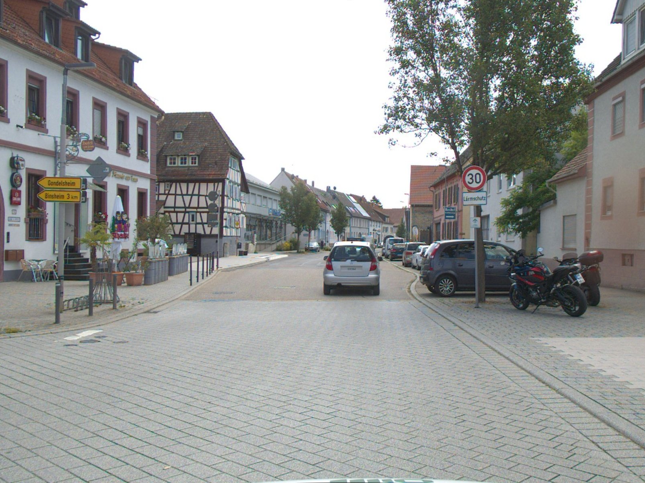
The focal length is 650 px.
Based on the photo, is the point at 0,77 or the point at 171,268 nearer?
the point at 0,77

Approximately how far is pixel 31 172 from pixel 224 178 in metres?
32.7

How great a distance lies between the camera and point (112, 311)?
15055 mm

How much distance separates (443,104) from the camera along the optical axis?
55.2 feet

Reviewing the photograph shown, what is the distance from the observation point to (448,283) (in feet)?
62.5

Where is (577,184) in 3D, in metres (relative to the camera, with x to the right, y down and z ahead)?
(10.59, -2.27, 26.70)

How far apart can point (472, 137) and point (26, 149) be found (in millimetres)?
15892

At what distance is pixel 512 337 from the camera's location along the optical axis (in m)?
10.5

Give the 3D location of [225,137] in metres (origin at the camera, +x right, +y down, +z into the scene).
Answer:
(-8.80, -9.04, 59.59)

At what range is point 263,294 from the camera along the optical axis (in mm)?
19965

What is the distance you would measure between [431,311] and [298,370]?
25.1 feet

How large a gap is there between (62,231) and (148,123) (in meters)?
9.52

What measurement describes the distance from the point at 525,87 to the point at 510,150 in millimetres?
2564

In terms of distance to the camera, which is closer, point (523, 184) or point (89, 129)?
point (89, 129)

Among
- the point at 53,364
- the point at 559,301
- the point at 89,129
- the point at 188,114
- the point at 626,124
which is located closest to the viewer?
the point at 53,364

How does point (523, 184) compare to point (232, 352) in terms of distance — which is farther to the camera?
point (523, 184)

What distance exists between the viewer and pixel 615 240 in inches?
884

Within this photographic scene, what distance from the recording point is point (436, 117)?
16395 millimetres

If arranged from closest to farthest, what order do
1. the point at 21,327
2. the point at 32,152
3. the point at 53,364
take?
1. the point at 53,364
2. the point at 21,327
3. the point at 32,152

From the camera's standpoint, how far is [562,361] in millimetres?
8444

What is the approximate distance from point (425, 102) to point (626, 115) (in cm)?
866

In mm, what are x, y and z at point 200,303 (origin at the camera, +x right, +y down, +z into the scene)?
(-3291, 1606, 17712)

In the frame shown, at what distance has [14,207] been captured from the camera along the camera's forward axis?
22678 millimetres
